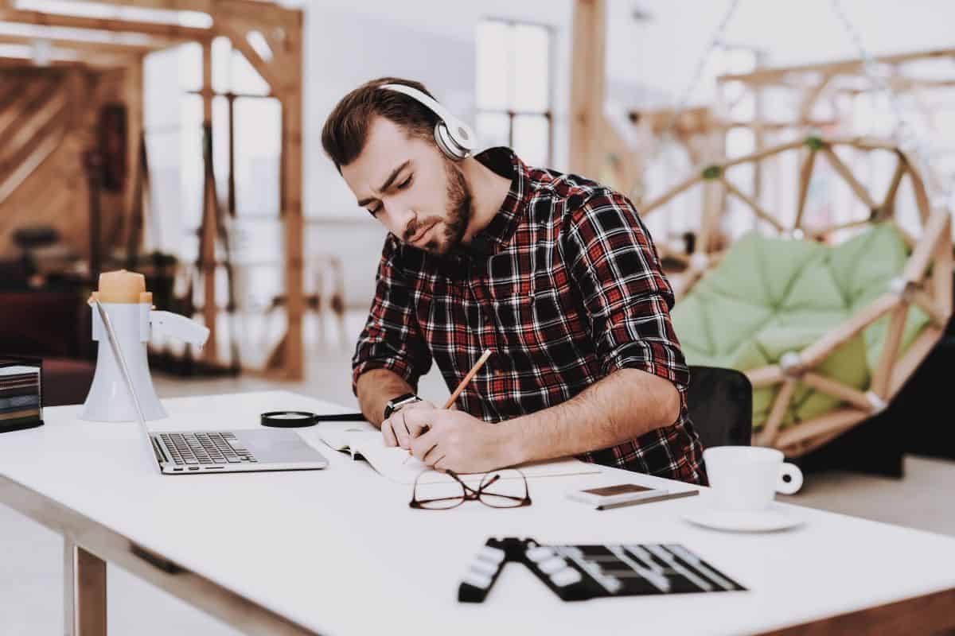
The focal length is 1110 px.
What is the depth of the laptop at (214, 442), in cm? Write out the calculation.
Edges: (93, 311), (328, 466)
Real size ≈ 39.2 cm
Size in pixels = √((328 - 93)² + (466 - 311)²) = 282 px
Depth = focal length · real size / size in pixels = 1110 · 39.2 / 282 = 154.3 cm
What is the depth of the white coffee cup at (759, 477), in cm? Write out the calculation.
Edges: (707, 477), (803, 477)
Real size ≈ 10.4 cm
Size in pixels = 803 - 707 = 96 px
Depth = focal length · real size / size in pixels = 1110 · 10.4 / 96 = 120.2 cm
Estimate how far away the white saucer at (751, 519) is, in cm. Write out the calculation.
Edges: (687, 521), (802, 518)
Real size ≈ 12.1 cm
Size in pixels = √((802 - 687)² + (521 - 518)²) = 115 px
Depth = focal length · real size / size in pixels = 1110 · 12.1 / 115 = 116.8 cm
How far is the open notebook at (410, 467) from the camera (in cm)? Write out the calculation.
Edges: (323, 428), (594, 473)
Real size ≈ 36.6 cm
Size in pixels = √((594 - 323)² + (473 - 428)²) = 275 px
Depth = focal length · real size / size in pixels = 1110 · 36.6 / 275 = 147.7 cm
